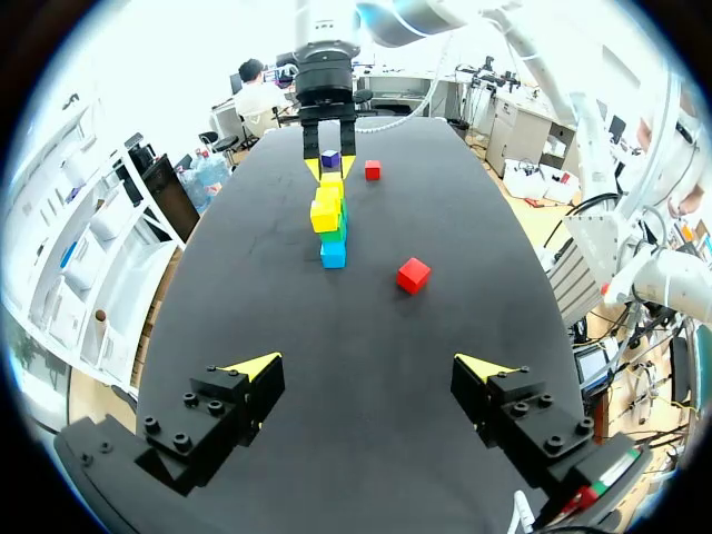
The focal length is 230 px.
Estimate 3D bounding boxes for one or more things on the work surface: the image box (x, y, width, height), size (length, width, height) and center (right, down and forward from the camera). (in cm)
- red cube: [396, 258, 36, 37], [3.6, 3.4, 2.7], [7.6, 1.5, 30.1] cm
- blue cube: [320, 239, 26, 30], [3.1, 2.3, 3.2], [-3.1, -1.5, 33.1] cm

